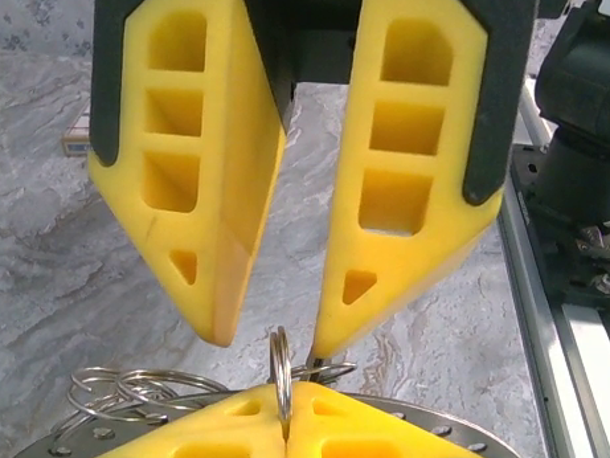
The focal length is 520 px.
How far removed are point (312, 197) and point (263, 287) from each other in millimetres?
110

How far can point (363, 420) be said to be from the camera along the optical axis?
77 mm

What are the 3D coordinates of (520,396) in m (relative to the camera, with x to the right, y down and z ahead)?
(0.114, 0.088, 0.282)

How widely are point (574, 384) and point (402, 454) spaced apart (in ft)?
0.874

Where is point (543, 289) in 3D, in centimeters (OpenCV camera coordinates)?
(15.6, 3.9, 35.0)

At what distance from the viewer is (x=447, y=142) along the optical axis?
81mm

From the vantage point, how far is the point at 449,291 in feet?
1.123

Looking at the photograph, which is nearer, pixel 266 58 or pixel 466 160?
pixel 466 160

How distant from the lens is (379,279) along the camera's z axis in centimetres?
8.4

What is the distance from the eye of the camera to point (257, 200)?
0.112 metres

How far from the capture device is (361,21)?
81 millimetres

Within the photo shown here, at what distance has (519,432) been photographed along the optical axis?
265 millimetres

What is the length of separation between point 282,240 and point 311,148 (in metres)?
0.138

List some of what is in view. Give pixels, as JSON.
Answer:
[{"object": "keyring", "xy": [281, 375]}]

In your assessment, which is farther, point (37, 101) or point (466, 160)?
point (37, 101)

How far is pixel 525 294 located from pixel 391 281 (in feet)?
0.964

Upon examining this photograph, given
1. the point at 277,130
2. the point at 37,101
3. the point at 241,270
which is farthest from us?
the point at 37,101

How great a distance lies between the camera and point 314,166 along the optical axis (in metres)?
0.459
